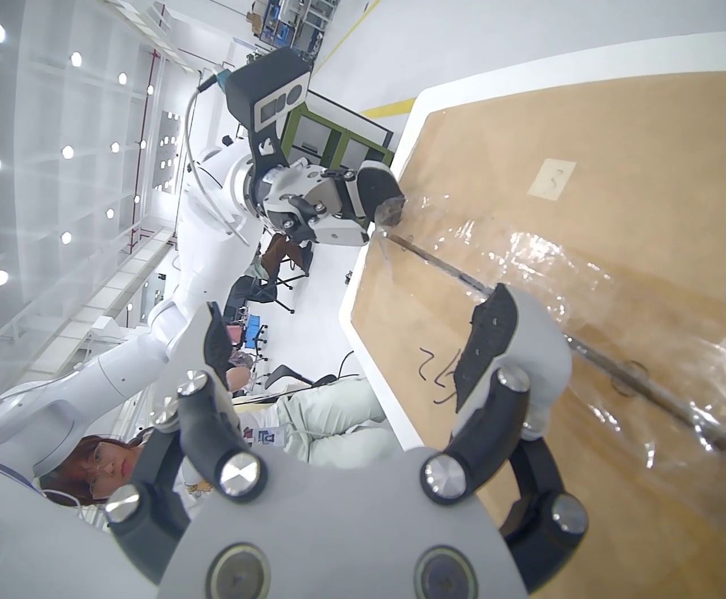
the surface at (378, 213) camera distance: 10.6 in
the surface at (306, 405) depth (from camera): 37.3 in
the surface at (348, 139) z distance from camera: 64.1 in
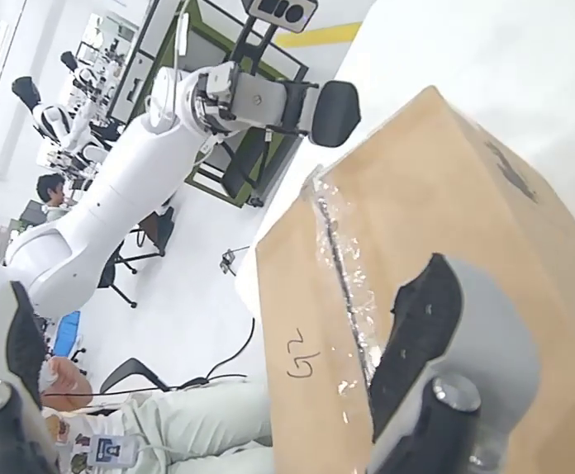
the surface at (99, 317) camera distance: 143.0 in
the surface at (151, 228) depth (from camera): 114.6 in
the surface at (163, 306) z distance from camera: 102.6 in
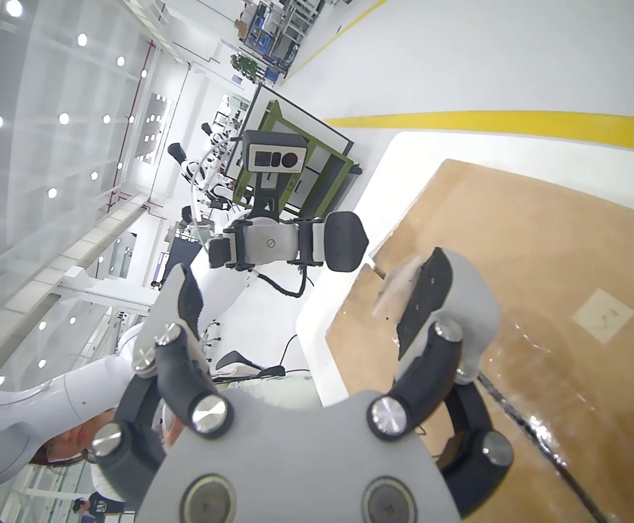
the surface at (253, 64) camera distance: 203.5 in
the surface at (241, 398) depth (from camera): 2.4 in
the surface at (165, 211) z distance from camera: 227.1 in
